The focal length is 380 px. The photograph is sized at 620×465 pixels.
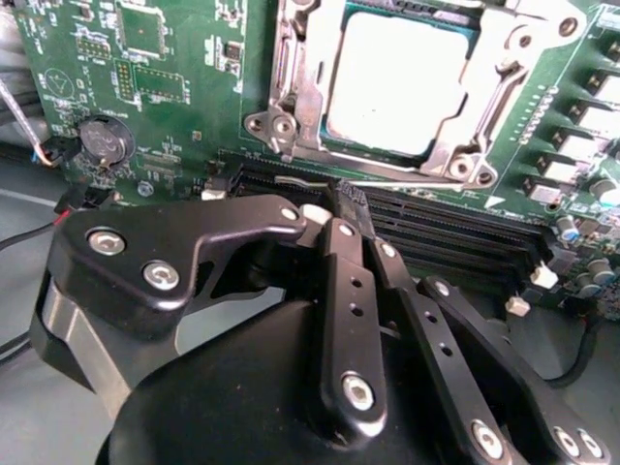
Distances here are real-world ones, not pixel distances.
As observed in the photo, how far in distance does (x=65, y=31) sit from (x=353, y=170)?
0.401 ft

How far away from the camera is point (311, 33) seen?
123mm

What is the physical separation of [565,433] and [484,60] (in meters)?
0.105

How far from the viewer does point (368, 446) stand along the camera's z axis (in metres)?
0.063

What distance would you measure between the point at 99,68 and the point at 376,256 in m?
0.131

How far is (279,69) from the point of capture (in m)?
0.133

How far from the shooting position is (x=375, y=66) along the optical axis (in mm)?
125

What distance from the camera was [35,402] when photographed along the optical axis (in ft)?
0.412

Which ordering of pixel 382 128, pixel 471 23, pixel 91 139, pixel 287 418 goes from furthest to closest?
pixel 91 139 → pixel 382 128 → pixel 471 23 → pixel 287 418

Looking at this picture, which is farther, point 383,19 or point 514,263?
point 514,263

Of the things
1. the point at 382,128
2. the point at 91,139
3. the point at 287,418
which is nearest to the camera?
the point at 287,418

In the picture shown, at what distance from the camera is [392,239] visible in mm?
176

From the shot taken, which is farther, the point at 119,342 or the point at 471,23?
the point at 471,23

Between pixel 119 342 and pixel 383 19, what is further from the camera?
pixel 383 19

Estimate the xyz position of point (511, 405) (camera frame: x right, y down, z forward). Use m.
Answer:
(0.047, 0.040, 0.087)

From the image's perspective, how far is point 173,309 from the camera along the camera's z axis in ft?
0.227

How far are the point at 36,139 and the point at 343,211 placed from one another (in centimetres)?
12.9

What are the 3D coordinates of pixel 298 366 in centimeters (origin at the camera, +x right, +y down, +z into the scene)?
(-0.2, 2.6, 7.3)

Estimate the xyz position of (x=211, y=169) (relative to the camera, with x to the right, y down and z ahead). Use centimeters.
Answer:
(-4.4, -2.8, 17.3)

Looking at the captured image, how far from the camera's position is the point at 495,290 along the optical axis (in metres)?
0.186

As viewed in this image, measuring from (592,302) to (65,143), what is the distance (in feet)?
0.851

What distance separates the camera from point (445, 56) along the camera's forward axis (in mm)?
121

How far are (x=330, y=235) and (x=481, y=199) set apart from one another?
0.268 feet
